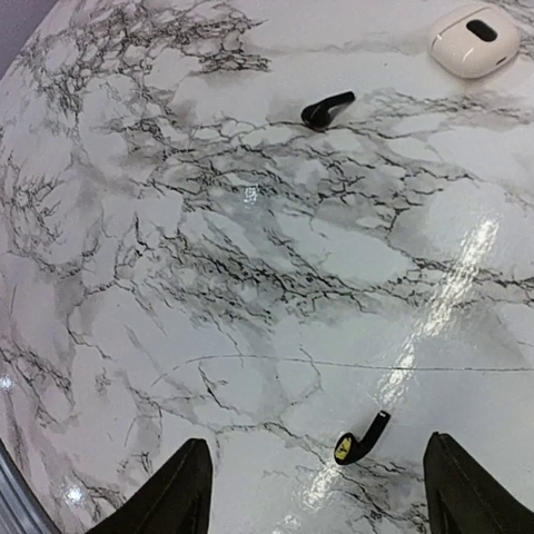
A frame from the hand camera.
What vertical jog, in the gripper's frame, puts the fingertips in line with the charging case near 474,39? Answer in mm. up by 122 mm
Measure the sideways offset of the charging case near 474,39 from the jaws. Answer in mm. right by 87 mm
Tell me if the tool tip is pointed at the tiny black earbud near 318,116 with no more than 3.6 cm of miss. no
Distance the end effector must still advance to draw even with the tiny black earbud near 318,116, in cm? approx. 15.8 cm
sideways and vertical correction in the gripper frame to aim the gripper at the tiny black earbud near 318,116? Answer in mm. right by 2 mm, then up by 73 mm
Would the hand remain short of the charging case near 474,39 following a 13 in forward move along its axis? no
